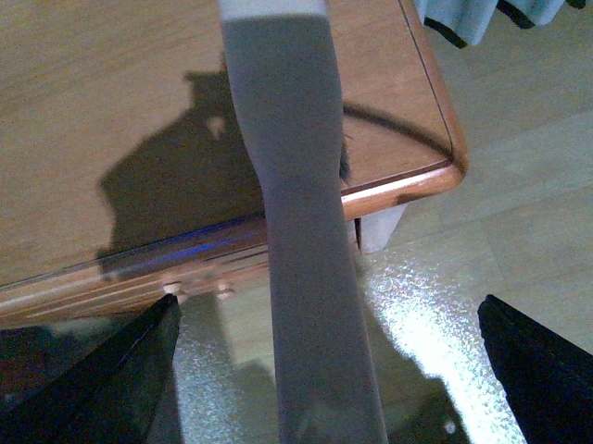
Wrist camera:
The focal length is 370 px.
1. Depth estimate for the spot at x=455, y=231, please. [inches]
About 24.1in.
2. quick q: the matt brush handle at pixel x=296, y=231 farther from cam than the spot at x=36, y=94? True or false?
false
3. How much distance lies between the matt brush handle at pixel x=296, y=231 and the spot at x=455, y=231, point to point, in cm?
57.5cm
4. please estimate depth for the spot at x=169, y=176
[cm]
The camera is 17.7cm from the spot at x=169, y=176.
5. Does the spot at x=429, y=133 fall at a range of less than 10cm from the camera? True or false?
false
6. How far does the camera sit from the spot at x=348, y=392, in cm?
Maybe 8.6cm.
